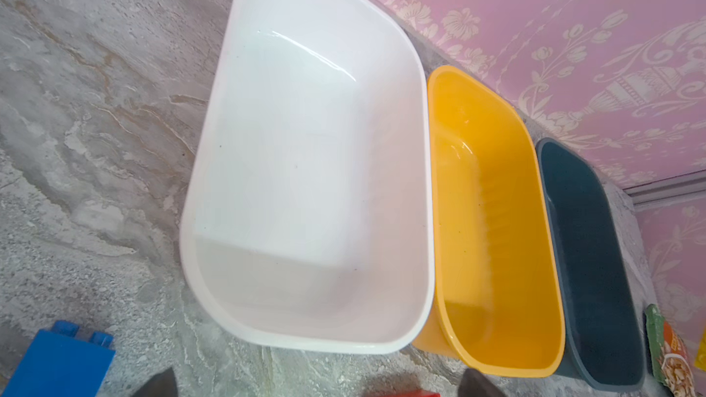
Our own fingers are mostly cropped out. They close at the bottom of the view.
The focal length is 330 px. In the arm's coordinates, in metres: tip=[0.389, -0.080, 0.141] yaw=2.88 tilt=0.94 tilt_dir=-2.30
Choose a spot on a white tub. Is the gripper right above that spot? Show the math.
White tub: at (217, 195)
Spot straight below the gripper: (200, 357)
Offset right in the picture ~ 0.000 m
Offset up in the picture ~ 0.095 m
Picture right, in the arm's axes = (cos(yaw), sin(yaw)) = (cos(2.88), sin(2.88)) = (-0.966, 0.259)
Picture up, in the arm's axes = (-sin(yaw), cos(yaw)) = (-0.259, -0.966)
Move = offset right * picture right + offset up * picture up = 0.000 * (-0.966, 0.259) + 0.095 * (-0.259, -0.966) = (-0.025, -0.092) m
New position = tip + move = (0.389, -0.080) + (-0.025, -0.092) = (0.364, -0.172) m
Distance to move = sqrt((-0.025)**2 + (-0.092)**2) = 0.095 m
Lined up (within 0.02 m)? 0.095 >= 0.02, so no
